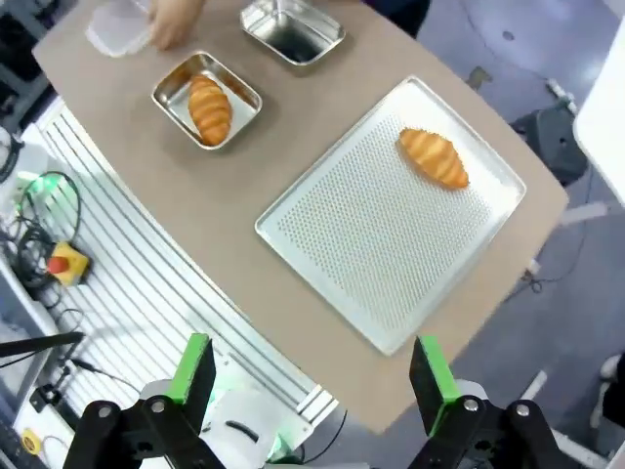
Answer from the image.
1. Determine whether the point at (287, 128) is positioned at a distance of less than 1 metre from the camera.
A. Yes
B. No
A. Yes
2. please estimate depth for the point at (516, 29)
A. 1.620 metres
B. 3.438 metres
A. 1.620 metres
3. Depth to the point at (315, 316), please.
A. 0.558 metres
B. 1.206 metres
A. 0.558 metres
